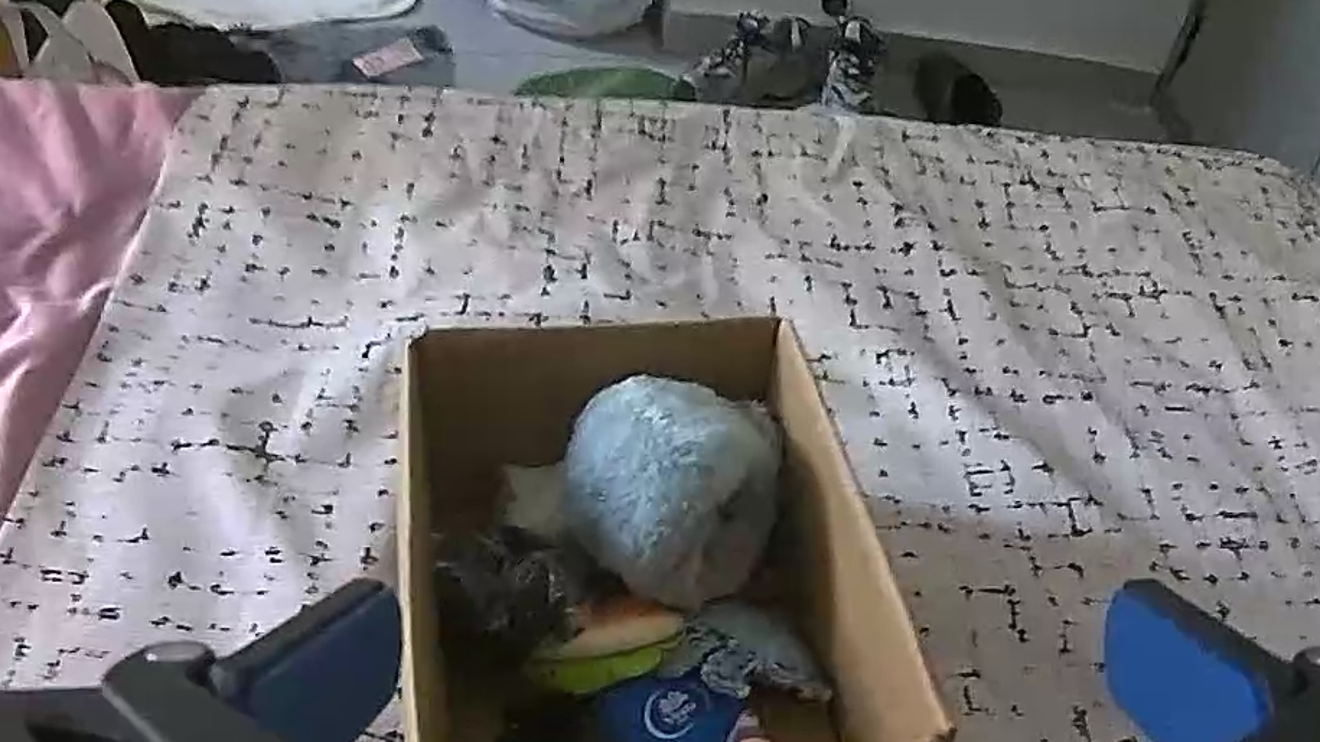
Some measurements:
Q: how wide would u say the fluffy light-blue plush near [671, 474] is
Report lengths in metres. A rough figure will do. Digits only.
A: 0.09
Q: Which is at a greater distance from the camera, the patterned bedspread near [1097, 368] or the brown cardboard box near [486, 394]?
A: patterned bedspread
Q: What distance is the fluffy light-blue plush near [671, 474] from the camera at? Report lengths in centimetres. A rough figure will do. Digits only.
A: 38
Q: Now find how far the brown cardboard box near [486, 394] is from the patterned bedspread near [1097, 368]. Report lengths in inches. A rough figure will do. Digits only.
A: 15
